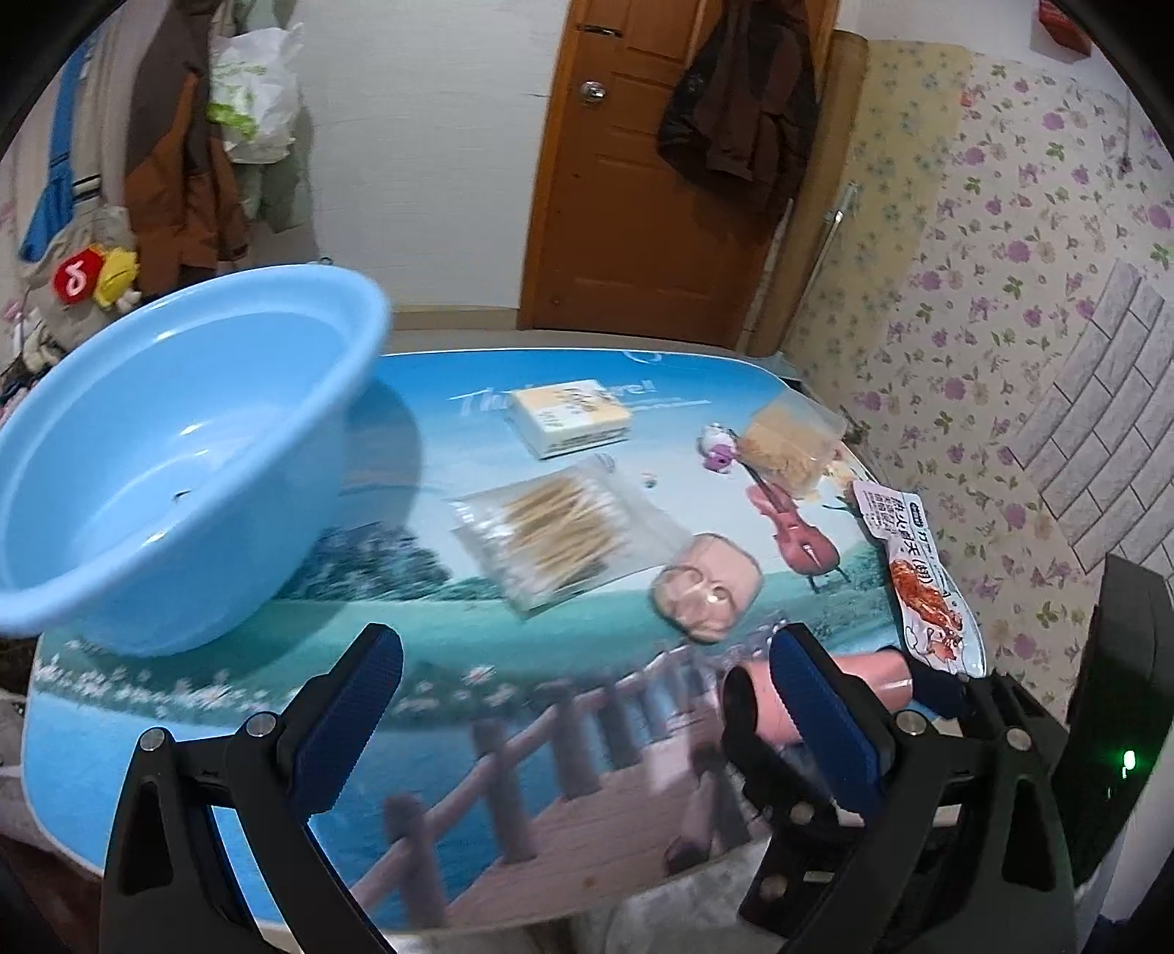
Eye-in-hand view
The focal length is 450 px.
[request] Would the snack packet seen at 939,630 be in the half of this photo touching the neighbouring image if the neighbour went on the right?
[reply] yes
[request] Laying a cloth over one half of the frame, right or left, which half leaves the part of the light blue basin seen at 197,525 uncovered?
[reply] right
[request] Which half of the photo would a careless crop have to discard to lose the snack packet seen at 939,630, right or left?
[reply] right
